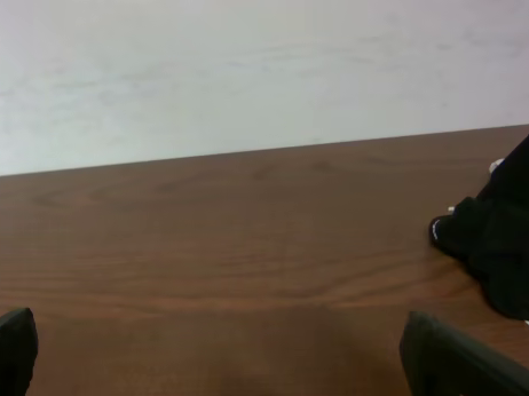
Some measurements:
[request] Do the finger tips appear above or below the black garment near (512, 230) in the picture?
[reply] below
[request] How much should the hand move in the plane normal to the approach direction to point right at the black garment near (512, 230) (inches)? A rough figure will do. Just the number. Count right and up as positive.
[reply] [9, -3]
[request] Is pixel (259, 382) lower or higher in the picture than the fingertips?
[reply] lower
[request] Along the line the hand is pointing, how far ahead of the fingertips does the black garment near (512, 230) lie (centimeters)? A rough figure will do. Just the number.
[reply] 19
